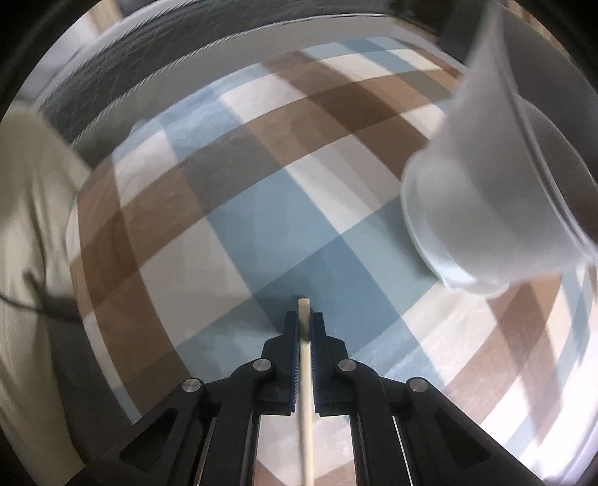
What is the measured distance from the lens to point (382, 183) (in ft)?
0.485

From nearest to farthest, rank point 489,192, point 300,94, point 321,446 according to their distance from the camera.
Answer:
point 489,192 < point 321,446 < point 300,94

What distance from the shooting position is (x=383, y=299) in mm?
128

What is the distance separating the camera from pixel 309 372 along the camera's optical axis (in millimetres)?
116

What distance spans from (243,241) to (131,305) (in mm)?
93

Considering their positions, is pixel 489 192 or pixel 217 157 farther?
pixel 217 157

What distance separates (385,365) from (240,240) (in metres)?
0.114

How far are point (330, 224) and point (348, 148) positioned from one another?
0.215 ft

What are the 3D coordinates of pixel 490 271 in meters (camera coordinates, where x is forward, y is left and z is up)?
(0.089, -0.094, -0.006)

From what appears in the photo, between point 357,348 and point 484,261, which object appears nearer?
point 484,261

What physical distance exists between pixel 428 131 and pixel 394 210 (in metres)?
0.104

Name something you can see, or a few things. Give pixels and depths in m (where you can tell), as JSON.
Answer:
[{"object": "cream sleeve", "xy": [34, 224]}, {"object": "checked tablecloth", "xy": [224, 209], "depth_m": 0.141}, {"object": "holder", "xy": [497, 194], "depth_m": 0.060}]

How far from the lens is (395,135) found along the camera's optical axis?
6.36 inches

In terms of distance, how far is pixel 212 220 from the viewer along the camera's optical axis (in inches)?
5.46

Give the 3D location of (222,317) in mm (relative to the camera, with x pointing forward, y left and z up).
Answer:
(124, 47, -33)

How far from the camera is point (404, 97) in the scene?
179 mm

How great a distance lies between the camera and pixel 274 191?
0.144m

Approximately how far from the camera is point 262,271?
131 mm
